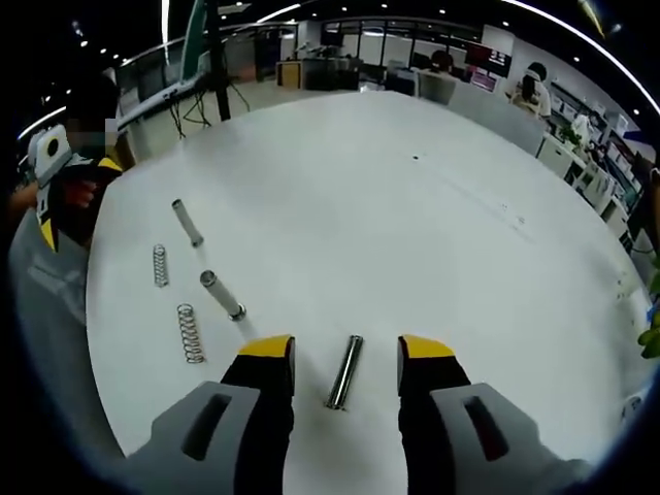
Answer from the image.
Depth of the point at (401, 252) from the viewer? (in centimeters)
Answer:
Approx. 21.4 centimetres
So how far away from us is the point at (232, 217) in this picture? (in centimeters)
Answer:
Approx. 23.9 centimetres
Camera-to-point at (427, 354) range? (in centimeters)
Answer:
Approx. 8.0 centimetres
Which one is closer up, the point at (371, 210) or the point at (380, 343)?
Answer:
The point at (380, 343)
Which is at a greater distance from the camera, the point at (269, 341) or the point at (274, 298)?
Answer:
The point at (274, 298)
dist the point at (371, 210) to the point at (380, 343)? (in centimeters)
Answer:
Approx. 15.3 centimetres
